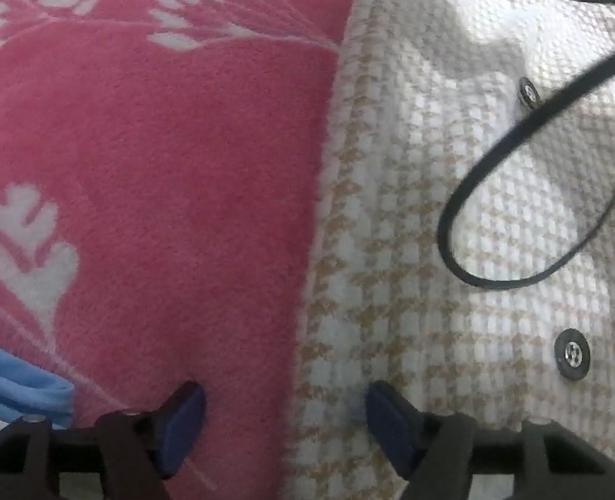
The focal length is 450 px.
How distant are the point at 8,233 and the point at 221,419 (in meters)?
0.11

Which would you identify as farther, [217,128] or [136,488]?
[217,128]

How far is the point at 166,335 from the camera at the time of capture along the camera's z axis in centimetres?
16.2

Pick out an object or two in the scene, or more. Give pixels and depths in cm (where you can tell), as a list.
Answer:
- black cable (545, 112)
- pink blanket (138, 177): 18.1 cm
- white-and-tan houndstooth garment (489, 212)

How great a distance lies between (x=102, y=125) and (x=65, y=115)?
1.9 cm

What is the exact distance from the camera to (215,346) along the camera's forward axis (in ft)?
0.55

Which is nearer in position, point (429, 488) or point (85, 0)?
point (429, 488)

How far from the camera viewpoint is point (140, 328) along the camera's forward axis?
15.9 centimetres

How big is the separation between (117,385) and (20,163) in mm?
105

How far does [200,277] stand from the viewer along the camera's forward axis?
17.5 cm

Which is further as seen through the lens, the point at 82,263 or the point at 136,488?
the point at 82,263

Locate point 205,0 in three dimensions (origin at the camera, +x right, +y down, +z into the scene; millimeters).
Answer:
(-61, -156, 241)

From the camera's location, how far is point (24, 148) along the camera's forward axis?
0.17 metres

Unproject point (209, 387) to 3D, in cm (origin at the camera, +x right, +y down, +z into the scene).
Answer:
(-3.7, 5.1, 16.0)

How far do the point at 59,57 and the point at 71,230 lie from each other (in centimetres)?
10.0

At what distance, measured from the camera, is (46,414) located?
131 mm

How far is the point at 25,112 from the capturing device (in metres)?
0.17

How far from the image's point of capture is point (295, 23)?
263 millimetres
